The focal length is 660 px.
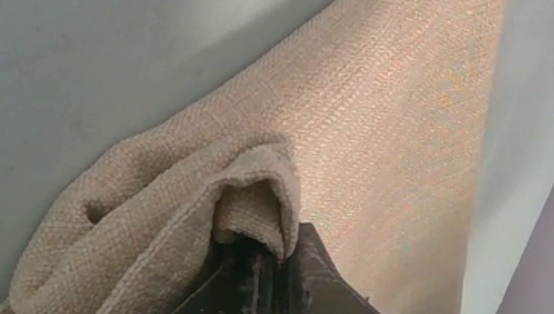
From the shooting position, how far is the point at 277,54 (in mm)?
144

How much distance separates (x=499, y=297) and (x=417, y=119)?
0.452m

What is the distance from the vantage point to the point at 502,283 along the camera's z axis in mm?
580

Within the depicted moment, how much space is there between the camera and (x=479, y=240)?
1.375 ft

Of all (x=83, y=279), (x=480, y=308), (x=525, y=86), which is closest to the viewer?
(x=83, y=279)

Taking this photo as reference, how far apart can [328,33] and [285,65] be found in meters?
0.015

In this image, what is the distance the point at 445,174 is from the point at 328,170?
8.1 cm

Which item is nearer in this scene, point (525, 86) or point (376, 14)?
point (376, 14)

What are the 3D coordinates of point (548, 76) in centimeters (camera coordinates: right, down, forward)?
(15.5, -4.6, 37.2)

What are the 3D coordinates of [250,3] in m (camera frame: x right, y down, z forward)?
(-0.005, -0.031, 0.134)

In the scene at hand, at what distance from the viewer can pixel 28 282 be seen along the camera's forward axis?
11.3 centimetres

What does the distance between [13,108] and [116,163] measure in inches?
0.93

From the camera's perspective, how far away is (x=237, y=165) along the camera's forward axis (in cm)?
12.5

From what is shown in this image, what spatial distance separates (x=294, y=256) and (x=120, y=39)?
0.158 ft

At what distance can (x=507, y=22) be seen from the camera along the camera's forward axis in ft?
0.892

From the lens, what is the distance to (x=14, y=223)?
11.0 centimetres

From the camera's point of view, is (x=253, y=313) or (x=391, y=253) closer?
(x=253, y=313)

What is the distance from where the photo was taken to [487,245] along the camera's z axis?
1.459 feet

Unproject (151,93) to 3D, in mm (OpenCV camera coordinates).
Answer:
(-23, -12, 123)

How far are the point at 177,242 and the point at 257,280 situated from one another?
18 millimetres

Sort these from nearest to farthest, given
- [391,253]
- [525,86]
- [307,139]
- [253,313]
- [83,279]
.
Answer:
[253,313] → [83,279] → [307,139] → [391,253] → [525,86]

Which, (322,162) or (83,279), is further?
(322,162)

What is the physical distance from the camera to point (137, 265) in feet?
0.372
